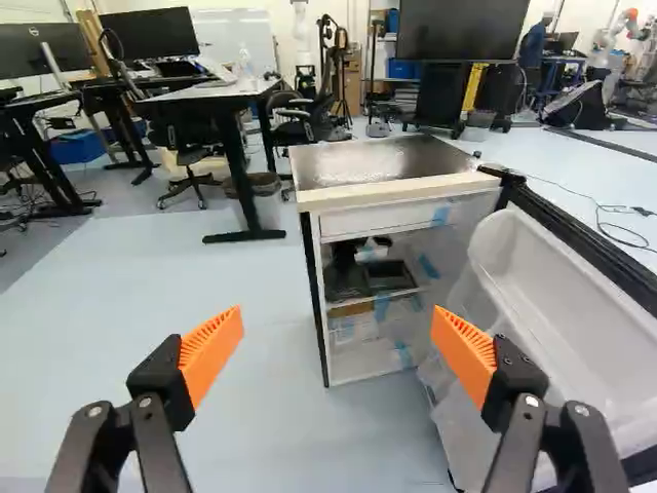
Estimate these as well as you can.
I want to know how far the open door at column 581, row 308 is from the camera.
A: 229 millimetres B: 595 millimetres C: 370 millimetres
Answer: C
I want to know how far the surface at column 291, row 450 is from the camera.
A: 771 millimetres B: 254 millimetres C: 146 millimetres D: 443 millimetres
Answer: A
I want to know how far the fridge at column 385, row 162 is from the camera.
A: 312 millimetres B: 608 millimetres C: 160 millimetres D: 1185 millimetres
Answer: B
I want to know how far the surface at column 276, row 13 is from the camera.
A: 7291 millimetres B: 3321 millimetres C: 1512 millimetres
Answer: B
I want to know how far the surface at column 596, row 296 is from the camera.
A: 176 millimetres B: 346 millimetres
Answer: B
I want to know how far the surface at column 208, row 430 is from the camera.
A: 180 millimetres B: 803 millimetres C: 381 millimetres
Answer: B
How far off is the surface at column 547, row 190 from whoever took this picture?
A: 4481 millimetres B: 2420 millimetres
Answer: B
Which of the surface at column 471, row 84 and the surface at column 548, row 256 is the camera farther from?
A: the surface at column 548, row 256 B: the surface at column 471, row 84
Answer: B
